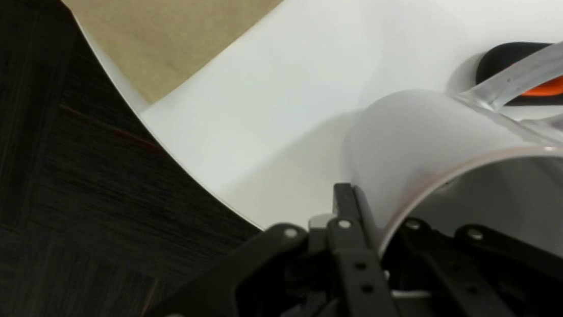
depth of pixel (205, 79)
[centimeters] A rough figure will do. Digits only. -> 24
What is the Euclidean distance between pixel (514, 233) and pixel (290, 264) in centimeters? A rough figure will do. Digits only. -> 12
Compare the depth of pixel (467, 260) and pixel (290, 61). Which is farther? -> pixel (290, 61)
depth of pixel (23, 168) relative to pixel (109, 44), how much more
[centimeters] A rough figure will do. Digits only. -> 82
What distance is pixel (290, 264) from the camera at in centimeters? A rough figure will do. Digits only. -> 11
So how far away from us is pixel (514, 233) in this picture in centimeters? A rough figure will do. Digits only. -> 17
